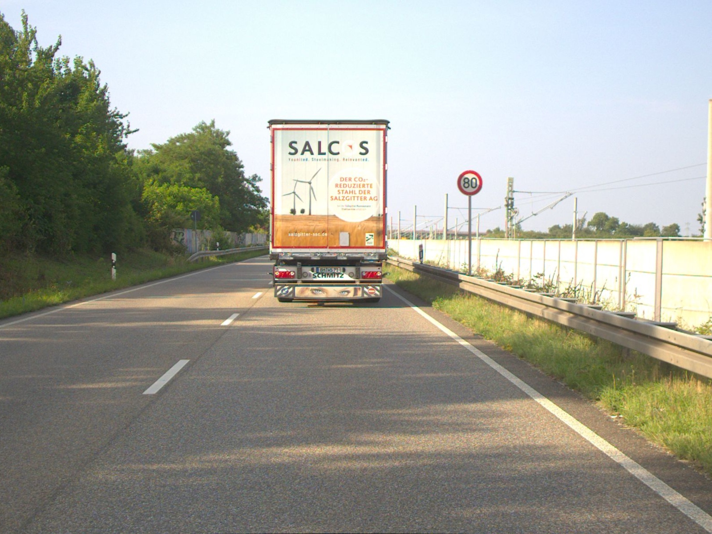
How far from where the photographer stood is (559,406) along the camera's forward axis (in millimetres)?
14293

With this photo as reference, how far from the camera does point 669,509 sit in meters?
8.86

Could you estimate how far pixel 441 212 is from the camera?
32.2m

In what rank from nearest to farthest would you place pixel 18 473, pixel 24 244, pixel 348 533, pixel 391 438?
1. pixel 348 533
2. pixel 18 473
3. pixel 391 438
4. pixel 24 244

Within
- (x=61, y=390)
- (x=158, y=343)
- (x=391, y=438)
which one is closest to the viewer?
(x=391, y=438)

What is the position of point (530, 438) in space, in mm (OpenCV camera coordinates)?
(1365, 1338, 11958)

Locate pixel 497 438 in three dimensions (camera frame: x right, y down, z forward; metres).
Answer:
(1.12, 1.34, 12.06)

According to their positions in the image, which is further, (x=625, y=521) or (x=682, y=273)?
(x=682, y=273)

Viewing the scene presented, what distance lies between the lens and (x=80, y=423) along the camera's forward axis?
12.4 meters

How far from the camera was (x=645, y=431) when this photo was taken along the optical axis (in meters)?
12.1

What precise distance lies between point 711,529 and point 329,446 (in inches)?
142

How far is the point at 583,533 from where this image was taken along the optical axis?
8147 mm

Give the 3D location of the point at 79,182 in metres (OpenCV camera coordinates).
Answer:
(-10.34, -3.15, 56.98)

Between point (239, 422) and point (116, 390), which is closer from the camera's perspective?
point (239, 422)

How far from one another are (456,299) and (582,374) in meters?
19.4

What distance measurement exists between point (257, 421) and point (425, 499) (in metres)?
3.94

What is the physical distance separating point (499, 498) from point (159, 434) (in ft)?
11.6

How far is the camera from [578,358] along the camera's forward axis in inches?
696

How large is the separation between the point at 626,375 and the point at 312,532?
8.62 metres

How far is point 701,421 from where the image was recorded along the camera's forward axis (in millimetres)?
12060

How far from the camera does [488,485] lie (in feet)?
31.9

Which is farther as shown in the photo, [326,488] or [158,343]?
[158,343]

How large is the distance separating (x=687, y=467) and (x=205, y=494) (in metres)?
3.43
